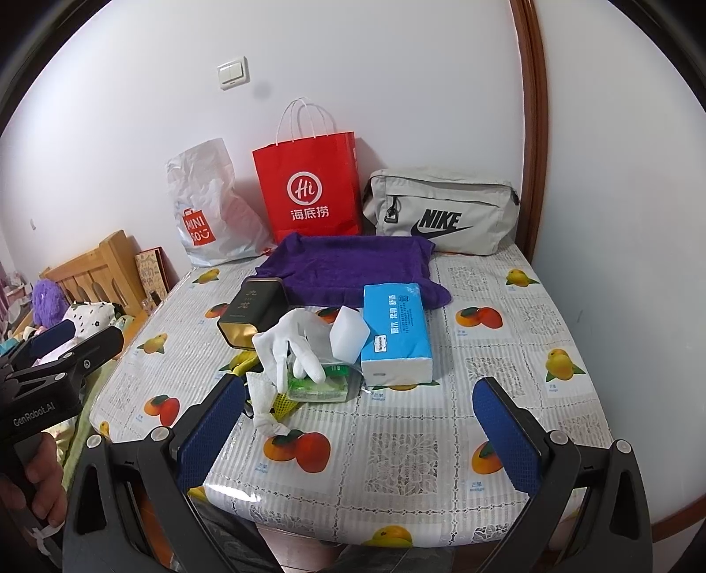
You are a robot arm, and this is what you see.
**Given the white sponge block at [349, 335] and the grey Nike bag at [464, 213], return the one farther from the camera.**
The grey Nike bag is further away.

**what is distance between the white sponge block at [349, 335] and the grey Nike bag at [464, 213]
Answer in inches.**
roughly 15.8 in

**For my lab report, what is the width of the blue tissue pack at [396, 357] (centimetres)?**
7.3 cm, roughly.

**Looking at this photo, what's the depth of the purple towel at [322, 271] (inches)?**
The depth is 22.6 in.

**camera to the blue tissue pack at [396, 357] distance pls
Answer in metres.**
Roughly 0.314 m from the viewpoint.

